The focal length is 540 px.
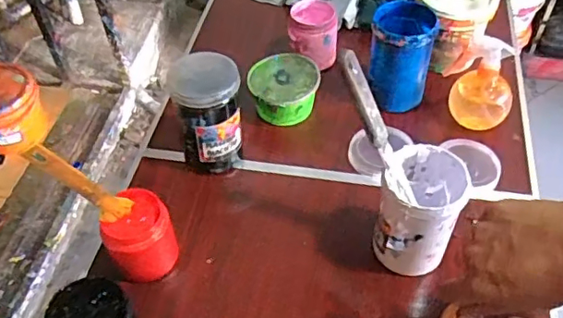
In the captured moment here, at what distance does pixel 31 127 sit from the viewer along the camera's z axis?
1531 millimetres

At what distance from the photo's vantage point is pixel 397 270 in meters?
0.696

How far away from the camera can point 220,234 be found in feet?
2.472

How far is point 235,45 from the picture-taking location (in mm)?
1198

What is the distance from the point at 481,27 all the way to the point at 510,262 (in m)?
0.560

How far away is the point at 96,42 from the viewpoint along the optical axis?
6.435 ft

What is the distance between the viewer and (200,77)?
73.0cm

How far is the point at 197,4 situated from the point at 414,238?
185.9 cm

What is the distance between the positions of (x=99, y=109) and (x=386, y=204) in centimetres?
128.6

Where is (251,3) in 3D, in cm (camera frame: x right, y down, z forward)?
(-6.1, -31.6, 110.7)

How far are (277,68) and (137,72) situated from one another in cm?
119.4

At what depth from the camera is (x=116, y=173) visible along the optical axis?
5.543ft

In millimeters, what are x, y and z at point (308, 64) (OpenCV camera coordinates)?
(44, -154, 886)

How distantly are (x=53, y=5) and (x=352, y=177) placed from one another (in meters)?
1.565

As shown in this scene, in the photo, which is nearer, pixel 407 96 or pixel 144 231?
pixel 144 231

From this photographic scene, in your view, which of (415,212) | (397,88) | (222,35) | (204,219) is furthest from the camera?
(222,35)

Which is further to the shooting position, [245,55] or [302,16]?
[245,55]

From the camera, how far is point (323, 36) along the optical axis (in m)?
0.909

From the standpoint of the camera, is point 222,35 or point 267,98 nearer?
point 267,98

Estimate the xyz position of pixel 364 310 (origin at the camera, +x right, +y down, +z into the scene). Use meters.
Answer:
(0.103, 0.188, 0.680)

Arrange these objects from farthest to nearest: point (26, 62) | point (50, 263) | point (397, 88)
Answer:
point (26, 62), point (50, 263), point (397, 88)

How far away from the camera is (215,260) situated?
727mm

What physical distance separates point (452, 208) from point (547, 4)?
4.646 ft
